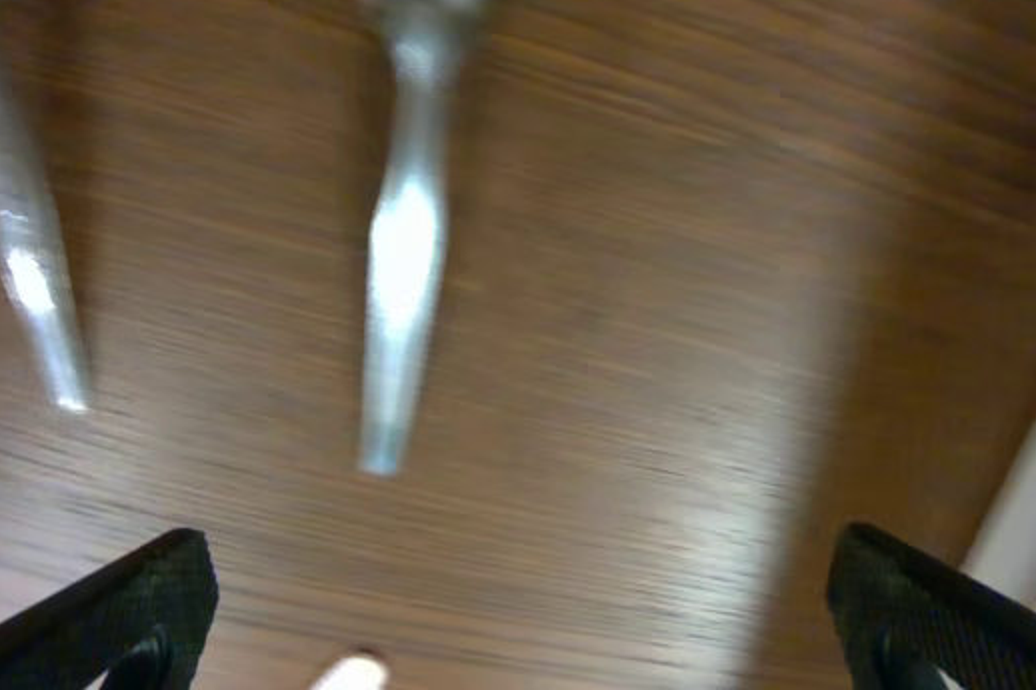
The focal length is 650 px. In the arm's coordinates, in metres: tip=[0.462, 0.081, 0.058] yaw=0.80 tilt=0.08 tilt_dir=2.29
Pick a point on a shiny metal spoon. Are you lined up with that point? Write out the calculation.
Shiny metal spoon: at (429, 3)
Spot straight below the gripper: (521, 371)
Offset right in the image ≈ -0.018 m
Offset up in the image ≈ 0.079 m
Image right, in the arm's axes = (cos(yaw), sin(yaw)) = (cos(0.80), sin(0.80)) = (0.697, 0.717)
Image up, in the arm's axes = (-sin(yaw), cos(yaw)) = (-0.717, 0.697)
Move = offset right * image right + offset up * image up = -0.018 * (0.697, 0.717) + 0.079 * (-0.717, 0.697) = (-0.069, 0.042) m
New position = tip + move = (0.462, 0.081) + (-0.069, 0.042) = (0.393, 0.123) m
Length of the move = sqrt((-0.069)^2 + 0.042^2) = 0.081 m
Lined up (within 0.02 m)? 0.081 >= 0.02, so no
